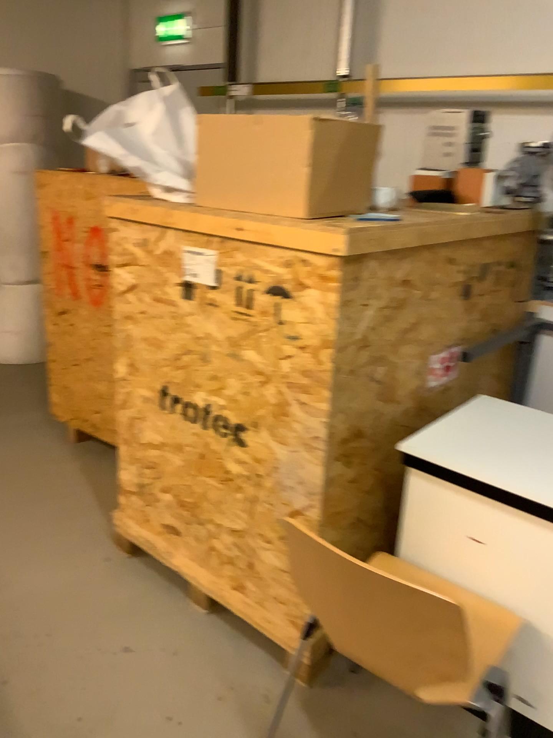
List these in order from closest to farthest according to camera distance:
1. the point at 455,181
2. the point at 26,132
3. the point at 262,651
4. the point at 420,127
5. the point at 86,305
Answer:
the point at 262,651 → the point at 455,181 → the point at 86,305 → the point at 420,127 → the point at 26,132

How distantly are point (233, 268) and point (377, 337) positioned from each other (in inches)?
18.5

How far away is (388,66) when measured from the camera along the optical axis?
351 cm

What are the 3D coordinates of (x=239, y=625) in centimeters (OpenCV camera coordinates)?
(-12, 90, 209)

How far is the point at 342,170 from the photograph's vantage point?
1756 millimetres

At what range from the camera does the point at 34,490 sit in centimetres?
284

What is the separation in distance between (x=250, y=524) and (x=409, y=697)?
0.71 meters

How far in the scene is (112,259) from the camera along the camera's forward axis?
208 centimetres

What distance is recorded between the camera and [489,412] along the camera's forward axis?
206cm

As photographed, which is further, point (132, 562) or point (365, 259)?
point (132, 562)

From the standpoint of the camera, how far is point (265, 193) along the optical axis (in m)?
1.68

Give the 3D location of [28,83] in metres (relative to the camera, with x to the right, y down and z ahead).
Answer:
(-1.71, -1.92, 4.25)

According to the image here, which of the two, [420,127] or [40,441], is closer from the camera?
[40,441]

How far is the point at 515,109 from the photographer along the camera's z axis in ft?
10.3

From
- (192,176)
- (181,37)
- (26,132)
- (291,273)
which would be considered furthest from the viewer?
(181,37)

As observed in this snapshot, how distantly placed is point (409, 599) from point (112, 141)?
1.60 meters

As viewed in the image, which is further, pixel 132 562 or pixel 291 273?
pixel 132 562

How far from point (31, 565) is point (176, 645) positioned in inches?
27.9

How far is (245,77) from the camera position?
13.7 ft

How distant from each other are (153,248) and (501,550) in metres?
1.35

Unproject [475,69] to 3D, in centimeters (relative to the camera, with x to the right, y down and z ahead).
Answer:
(105, -154, 323)

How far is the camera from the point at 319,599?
4.47 ft

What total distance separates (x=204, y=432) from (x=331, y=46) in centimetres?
285
